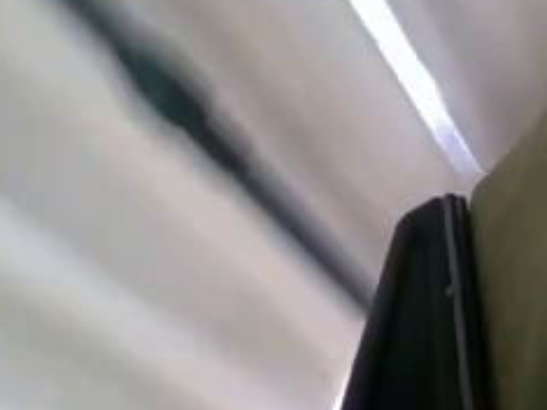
From where the picture was taken, point (87, 355) is about 78.0 cm away.
The segment joining point (38, 399) and point (357, 64) has a length of 47.6 cm.
The camera depth at point (373, 38) is 63.6 cm.
With point (357, 64) set to zero depth, point (38, 399) sits at 16.8 cm.
Along the camera's viewing axis, point (501, 99) is 72.7 cm out.
The estimated depth of point (452, 96) from the camera is 70.1 cm.
The range from the camera to point (73, 143) is 63.6 cm.
The segment joining point (87, 355) and point (73, 143) has a length of 24.5 cm.
